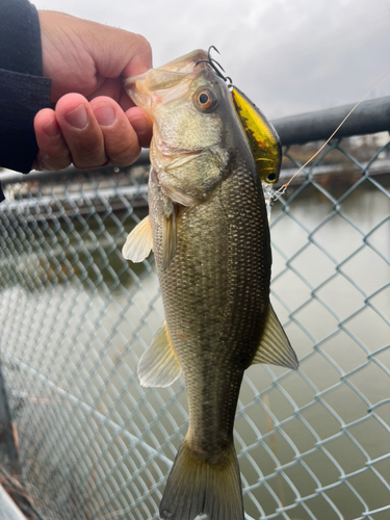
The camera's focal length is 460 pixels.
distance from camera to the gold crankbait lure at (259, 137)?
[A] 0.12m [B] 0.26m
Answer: [B] 0.26m
